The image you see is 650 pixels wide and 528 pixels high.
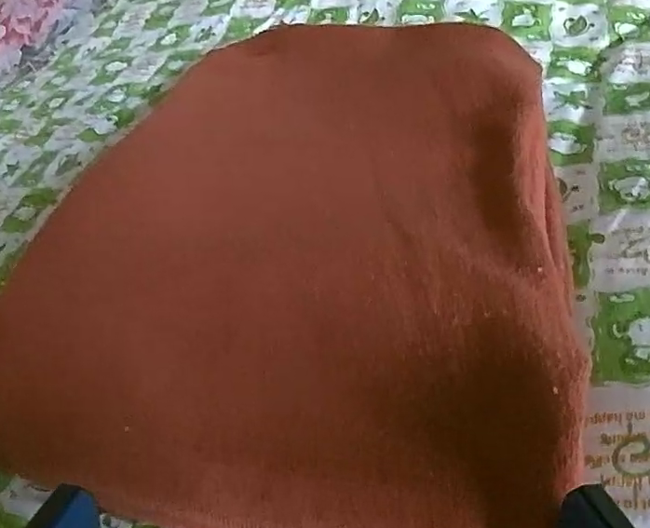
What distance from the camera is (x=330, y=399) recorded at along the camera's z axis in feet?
0.517

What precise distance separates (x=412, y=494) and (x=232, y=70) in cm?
29.6

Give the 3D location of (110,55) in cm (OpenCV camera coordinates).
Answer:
(-21.5, -21.6, 52.9)

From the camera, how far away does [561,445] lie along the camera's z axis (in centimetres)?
12.1

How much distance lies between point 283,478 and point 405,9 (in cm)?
38.4

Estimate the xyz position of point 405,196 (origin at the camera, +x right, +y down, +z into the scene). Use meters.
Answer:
(0.031, -0.026, 0.218)

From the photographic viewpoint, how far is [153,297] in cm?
19.6

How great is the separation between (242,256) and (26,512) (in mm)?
129

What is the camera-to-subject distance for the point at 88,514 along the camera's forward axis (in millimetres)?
99

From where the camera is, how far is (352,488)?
0.459ft

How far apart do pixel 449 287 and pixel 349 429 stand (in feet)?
0.174

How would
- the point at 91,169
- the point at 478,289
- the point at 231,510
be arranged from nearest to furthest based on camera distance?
the point at 231,510 → the point at 478,289 → the point at 91,169

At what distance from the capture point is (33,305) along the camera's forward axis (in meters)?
0.206

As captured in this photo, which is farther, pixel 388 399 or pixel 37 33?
pixel 37 33

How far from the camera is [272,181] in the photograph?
9.28 inches

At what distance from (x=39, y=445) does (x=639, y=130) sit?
31.4cm

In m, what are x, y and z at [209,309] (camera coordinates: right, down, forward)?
(-0.038, 0.015, 0.188)

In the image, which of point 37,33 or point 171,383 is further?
point 37,33

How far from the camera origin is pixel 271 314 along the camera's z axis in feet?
0.596

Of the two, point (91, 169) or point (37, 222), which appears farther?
point (37, 222)

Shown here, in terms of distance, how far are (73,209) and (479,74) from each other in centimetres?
19.8

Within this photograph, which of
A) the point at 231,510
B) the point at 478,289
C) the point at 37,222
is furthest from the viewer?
the point at 37,222

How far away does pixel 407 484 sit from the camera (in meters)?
0.137
